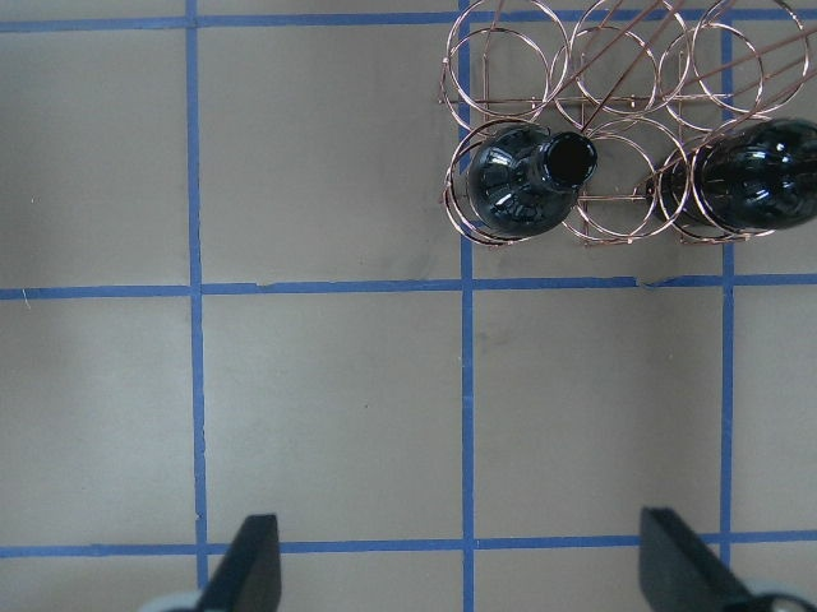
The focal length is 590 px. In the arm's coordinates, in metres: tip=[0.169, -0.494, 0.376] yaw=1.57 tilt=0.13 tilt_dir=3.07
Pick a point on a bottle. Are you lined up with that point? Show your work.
Bottle: pixel (543, 158)
Spot straight below the gripper: (422, 379)
Gap right in the picture ~ 0.054 m
Gap up in the picture ~ 0.129 m
Picture right, in the arm's axes = (cos(yaw), sin(yaw)) = (cos(1.57), sin(1.57)) = (0.001, 1.000)
Picture up, in the arm's axes = (-sin(yaw), cos(yaw)) = (-1.000, 0.001)
Move = gap right * picture right + gap up * picture up = 0.054 * (0.001, 1.000) + 0.129 * (-1.000, 0.001) = (-0.129, 0.054) m
New position = tip + move = (0.169, -0.494) + (-0.129, 0.054) = (0.040, -0.440) m
Length of the move = sqrt((-0.129)**2 + 0.054**2) = 0.140 m
Lined up (within 0.02 m)? 0.140 >= 0.02, so no
